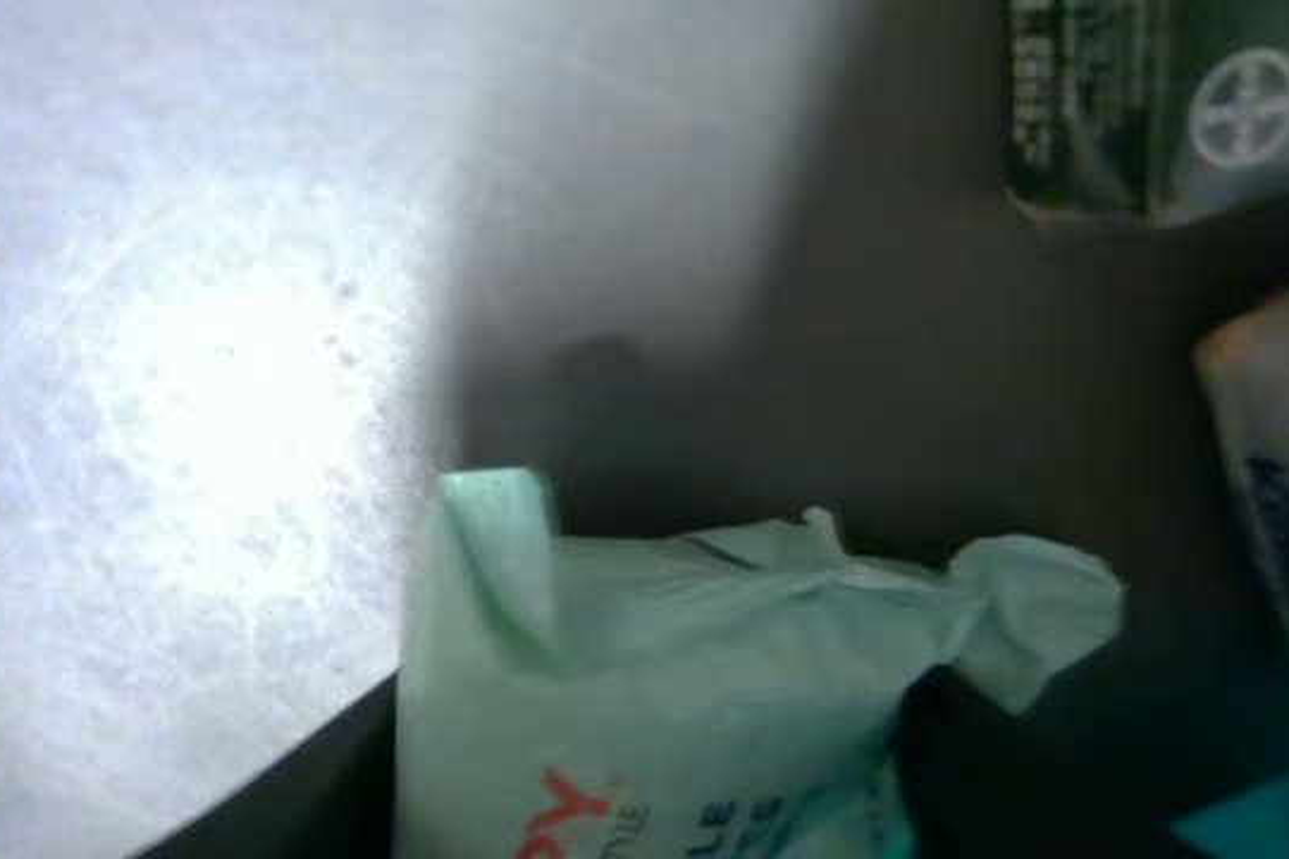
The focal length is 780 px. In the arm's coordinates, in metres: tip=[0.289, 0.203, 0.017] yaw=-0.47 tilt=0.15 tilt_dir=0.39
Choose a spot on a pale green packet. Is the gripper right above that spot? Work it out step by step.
Pale green packet: at (679, 693)
Spot straight below the gripper: (650, 705)
Gap right in the image ≈ 0.001 m
Gap up in the image ≈ 0.015 m
Image right, in the arm's axes = (cos(yaw), sin(yaw)) = (cos(-0.47), sin(-0.47)) = (0.892, -0.453)
Image up, in the arm's axes = (-sin(yaw), cos(yaw)) = (0.453, 0.892)
Move = gap right × image right + gap up × image up = 0.001 × (0.892, -0.453) + 0.015 × (0.453, 0.892) = (0.008, 0.013) m
Goal = tip + move = (0.289, 0.203) + (0.008, 0.013) = (0.297, 0.216) m
Length of the move = √(0.008² + 0.013²) = 0.015 m
Lined up (within 0.02 m)? 0.015 < 0.02, so yes
